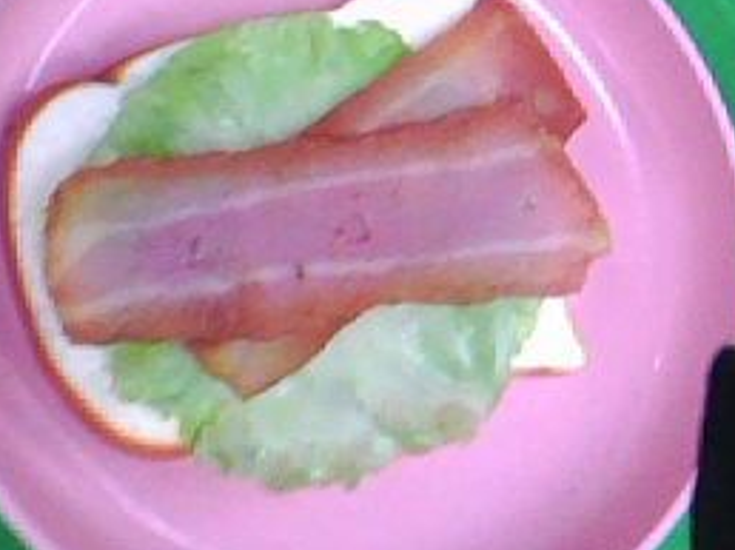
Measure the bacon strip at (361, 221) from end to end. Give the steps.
True size ≈ 13.2 cm
Endpoints: (46, 268), (585, 189)
Apparent size = √((585 - 46)² + (268 - 189)²) = 545 px
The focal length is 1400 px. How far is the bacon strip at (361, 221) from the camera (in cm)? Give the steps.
Depth = focal length · true size / apparent size = 1400 · 13.2 / 545 = 33.9 cm
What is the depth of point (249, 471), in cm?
32.9
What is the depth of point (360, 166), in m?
0.335
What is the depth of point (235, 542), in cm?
33.9
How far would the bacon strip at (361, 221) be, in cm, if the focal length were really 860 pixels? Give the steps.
Depth = focal length · true size / apparent size = 860 · 13.2 / 545 = 20.8 cm
